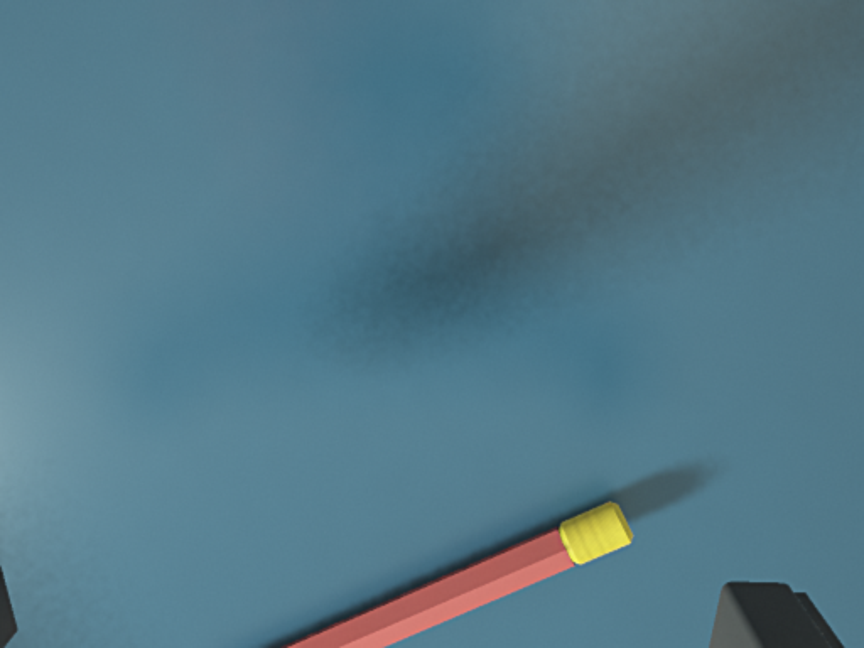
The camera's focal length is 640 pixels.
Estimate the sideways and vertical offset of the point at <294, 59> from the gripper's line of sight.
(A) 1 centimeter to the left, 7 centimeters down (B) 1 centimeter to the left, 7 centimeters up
(B) 1 centimeter to the left, 7 centimeters up
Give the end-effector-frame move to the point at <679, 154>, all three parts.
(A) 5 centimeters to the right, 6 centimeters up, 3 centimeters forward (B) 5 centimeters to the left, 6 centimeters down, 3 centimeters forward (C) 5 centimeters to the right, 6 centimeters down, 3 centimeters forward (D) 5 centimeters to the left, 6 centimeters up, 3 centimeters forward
(A) 5 centimeters to the right, 6 centimeters up, 3 centimeters forward
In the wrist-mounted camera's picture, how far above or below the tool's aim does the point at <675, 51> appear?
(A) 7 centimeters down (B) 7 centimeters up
(B) 7 centimeters up
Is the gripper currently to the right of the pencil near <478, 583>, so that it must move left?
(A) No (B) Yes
(A) No
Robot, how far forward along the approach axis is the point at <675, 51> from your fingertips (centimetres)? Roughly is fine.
3 centimeters
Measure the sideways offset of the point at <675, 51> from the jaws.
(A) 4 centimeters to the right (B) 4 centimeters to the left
(A) 4 centimeters to the right
